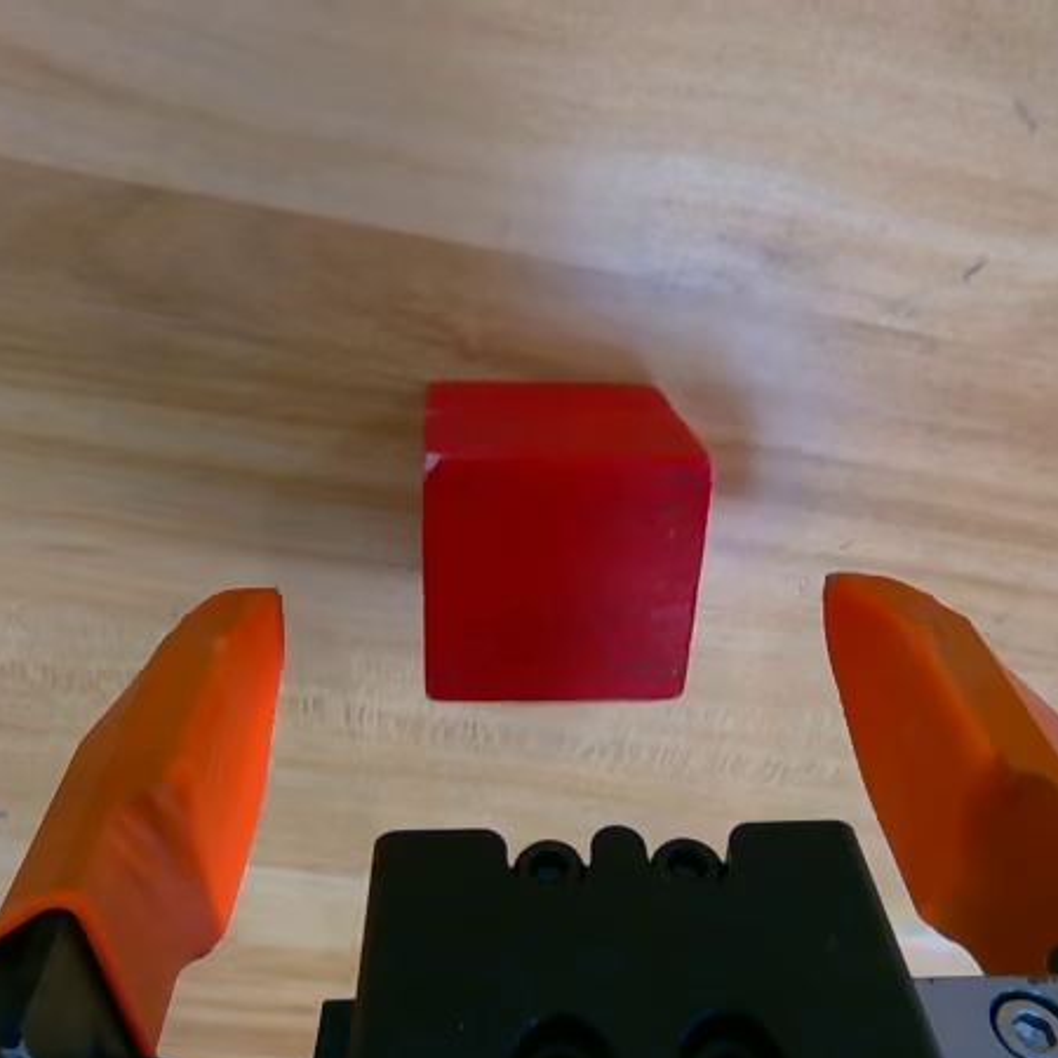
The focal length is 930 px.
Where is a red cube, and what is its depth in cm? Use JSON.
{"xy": [565, 492], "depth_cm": 12.5}
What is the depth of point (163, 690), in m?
0.107
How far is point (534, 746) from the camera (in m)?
0.196
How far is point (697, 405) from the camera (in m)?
0.164
